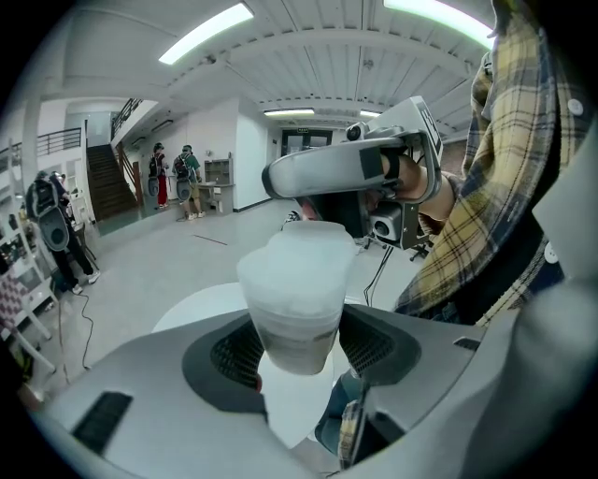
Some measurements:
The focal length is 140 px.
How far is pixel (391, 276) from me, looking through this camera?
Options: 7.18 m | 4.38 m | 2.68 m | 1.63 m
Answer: 1.63 m
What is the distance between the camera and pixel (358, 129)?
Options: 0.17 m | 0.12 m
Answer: 0.12 m
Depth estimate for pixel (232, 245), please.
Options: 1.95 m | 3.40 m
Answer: 1.95 m
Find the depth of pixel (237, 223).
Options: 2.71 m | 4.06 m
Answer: 2.71 m
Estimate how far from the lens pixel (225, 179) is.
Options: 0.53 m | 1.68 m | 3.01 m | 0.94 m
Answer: 3.01 m
